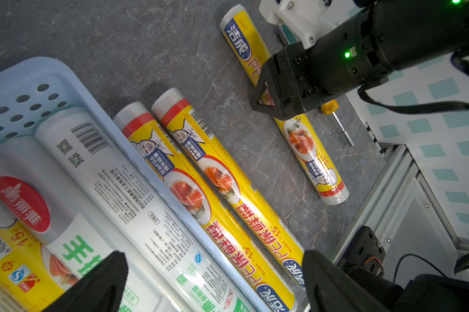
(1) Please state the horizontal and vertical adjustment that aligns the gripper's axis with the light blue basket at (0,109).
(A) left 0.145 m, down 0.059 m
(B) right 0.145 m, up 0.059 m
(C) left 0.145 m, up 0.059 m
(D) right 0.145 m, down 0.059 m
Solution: C
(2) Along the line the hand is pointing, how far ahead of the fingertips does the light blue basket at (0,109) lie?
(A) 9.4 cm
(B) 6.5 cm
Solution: B
